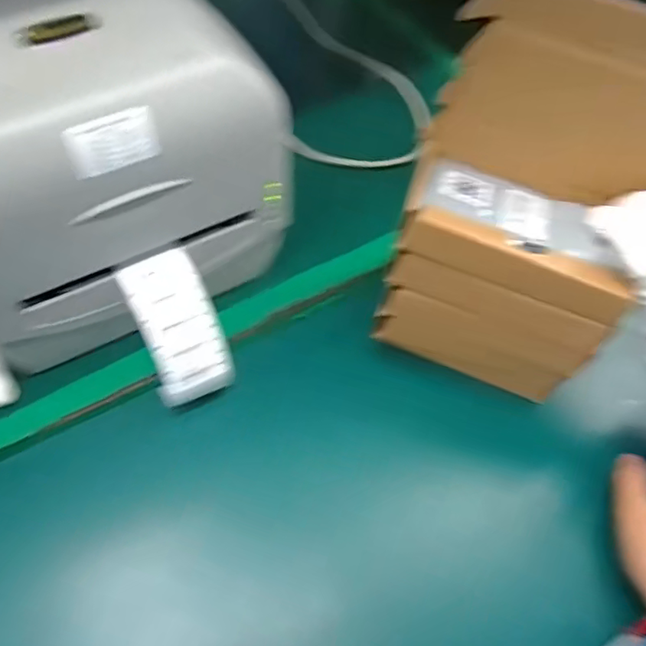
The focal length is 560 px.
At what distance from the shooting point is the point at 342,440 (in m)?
0.46

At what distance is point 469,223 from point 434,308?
0.266 ft

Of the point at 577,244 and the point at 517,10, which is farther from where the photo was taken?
the point at 577,244

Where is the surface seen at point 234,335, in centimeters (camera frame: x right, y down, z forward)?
(-7.0, 1.2, 41.5)

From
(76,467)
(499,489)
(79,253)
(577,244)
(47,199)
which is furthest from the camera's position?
(499,489)

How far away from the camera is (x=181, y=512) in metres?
0.45

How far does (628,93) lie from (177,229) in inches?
10.00

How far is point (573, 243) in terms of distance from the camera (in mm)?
345

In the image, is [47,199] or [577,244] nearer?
[47,199]

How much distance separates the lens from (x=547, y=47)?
1.017ft

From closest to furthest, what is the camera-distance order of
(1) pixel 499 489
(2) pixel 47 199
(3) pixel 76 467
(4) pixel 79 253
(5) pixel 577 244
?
(2) pixel 47 199 < (4) pixel 79 253 < (5) pixel 577 244 < (3) pixel 76 467 < (1) pixel 499 489

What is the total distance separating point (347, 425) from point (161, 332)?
192 millimetres

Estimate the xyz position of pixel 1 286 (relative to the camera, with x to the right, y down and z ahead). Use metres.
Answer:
(-0.177, -0.019, 0.285)

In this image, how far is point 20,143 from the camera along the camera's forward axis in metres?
0.25

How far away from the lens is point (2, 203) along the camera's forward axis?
0.26m

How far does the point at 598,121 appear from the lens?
13.44 inches

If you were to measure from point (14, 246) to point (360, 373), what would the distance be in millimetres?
277

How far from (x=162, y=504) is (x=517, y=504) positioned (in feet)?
0.92

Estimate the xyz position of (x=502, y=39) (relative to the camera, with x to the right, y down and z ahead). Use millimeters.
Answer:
(85, -139, 308)

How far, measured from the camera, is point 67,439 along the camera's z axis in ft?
1.22

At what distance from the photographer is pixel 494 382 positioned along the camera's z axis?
0.43m

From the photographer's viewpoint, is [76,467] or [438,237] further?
[76,467]

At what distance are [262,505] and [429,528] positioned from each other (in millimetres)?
138
